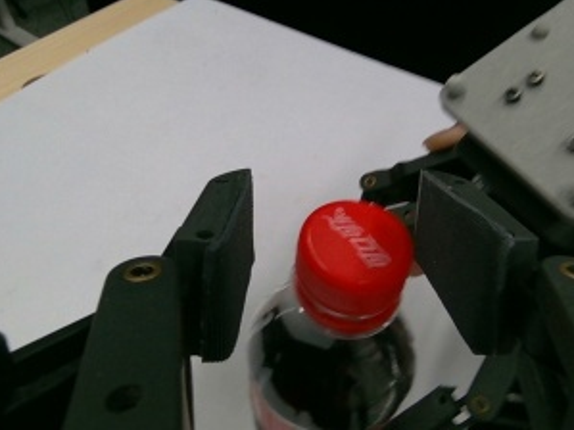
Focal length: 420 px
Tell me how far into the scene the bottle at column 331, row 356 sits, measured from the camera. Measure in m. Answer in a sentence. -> Relative to the camera, the bottle at column 331, row 356 sits at a depth of 0.129 m.
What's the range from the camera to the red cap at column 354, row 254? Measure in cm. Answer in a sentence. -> The distance from the camera to the red cap at column 354, row 254 is 11.2 cm.
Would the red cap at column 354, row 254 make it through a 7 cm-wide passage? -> Yes.
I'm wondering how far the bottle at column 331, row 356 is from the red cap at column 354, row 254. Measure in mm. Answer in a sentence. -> Going straight from the red cap at column 354, row 254 to the bottle at column 331, row 356 covers 38 mm.
